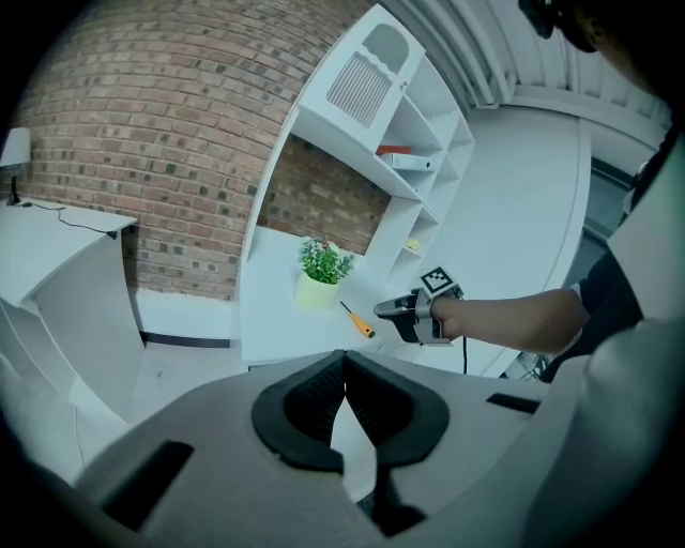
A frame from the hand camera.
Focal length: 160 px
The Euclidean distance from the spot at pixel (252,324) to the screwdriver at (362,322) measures 11.0in.
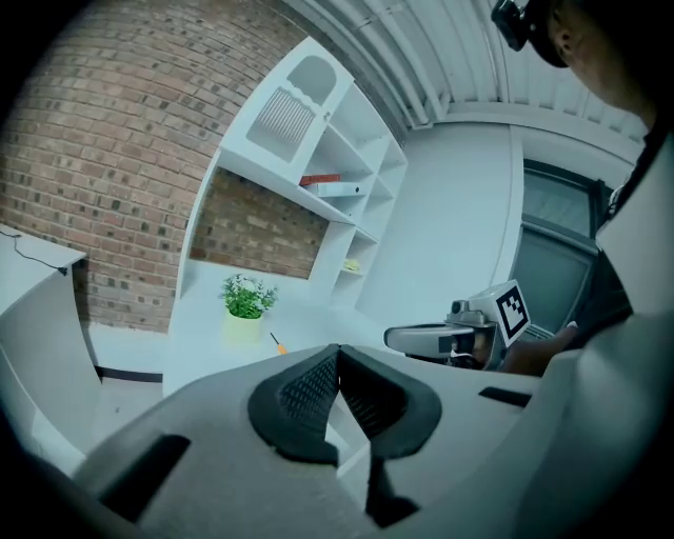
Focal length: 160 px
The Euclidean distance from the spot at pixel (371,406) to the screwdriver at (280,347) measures 17.3in.
